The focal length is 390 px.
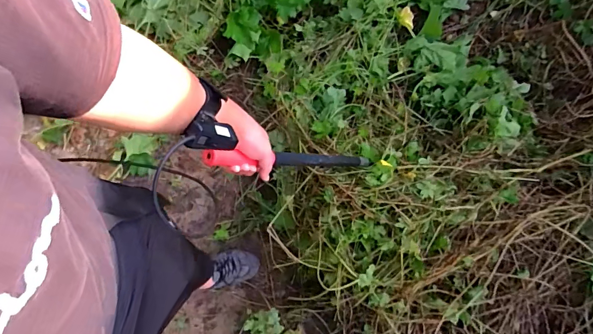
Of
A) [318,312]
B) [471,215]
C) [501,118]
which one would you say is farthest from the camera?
[318,312]

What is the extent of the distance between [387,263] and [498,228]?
0.261m

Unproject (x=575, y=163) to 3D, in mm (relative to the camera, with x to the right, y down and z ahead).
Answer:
(695, -10, 993)

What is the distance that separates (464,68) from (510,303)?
65.9cm

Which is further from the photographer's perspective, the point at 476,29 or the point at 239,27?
the point at 239,27

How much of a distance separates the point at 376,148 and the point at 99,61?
78.6 centimetres

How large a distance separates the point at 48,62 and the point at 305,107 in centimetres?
91.5

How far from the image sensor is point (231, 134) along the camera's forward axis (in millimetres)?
490

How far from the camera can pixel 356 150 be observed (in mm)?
999

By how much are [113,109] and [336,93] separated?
35.54 inches

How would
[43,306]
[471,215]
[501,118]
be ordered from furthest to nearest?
[501,118], [471,215], [43,306]

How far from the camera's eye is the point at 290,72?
132.8 centimetres

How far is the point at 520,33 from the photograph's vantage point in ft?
4.178

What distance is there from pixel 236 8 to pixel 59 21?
128.5cm

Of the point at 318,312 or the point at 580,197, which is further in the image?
the point at 318,312

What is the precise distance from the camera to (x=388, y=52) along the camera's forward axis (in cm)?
129.0

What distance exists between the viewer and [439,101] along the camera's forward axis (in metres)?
1.164

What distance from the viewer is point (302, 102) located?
1.152m

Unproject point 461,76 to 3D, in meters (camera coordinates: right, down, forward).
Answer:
(0.483, -0.265, 1.155)

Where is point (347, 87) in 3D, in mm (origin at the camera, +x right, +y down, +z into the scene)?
(163, -258, 1265)

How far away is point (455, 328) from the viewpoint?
3.298ft

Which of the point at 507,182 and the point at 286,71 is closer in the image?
the point at 507,182

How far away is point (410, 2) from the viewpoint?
131.0 centimetres
